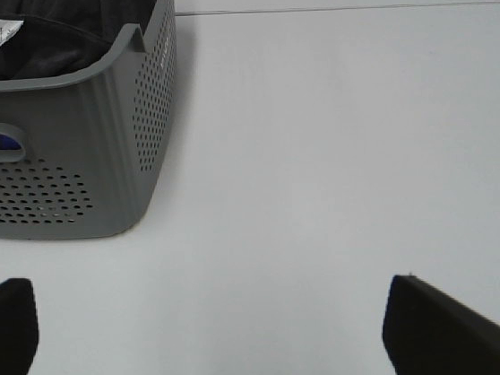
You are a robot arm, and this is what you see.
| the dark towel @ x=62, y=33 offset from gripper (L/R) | 5.5 inches to the left |
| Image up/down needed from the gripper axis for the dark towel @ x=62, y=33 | up |
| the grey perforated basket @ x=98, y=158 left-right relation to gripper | left |
